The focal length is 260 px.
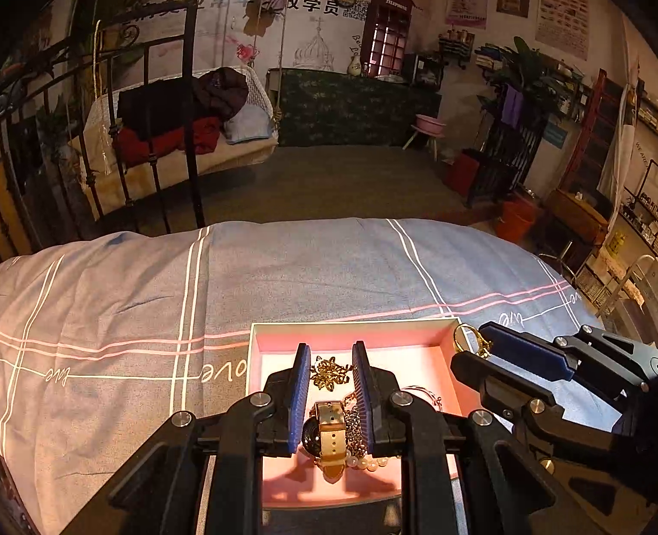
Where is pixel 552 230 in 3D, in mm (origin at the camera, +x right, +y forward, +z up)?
(1917, 1644, 350)

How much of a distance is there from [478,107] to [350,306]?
2996 millimetres

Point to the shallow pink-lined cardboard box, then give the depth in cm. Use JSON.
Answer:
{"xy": [443, 336], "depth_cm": 26.0}

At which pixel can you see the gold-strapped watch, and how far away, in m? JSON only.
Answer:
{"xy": [330, 427], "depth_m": 0.149}

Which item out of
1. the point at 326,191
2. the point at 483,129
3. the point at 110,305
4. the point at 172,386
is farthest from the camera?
the point at 483,129

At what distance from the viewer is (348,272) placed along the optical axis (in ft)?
1.123

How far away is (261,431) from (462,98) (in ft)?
10.931

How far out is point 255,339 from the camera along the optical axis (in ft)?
0.721

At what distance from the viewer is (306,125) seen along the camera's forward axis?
2.125 meters

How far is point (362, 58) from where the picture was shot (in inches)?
85.08

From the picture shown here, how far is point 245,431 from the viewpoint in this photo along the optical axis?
63mm

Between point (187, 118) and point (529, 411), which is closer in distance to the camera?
point (529, 411)

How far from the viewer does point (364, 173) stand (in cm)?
194.1

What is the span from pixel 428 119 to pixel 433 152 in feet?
1.283

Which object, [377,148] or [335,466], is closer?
[335,466]

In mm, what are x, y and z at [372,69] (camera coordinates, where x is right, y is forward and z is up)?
(459, 2269, 2182)

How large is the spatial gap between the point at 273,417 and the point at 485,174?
2.154 m

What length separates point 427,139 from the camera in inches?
103.24

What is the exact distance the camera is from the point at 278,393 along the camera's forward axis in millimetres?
85
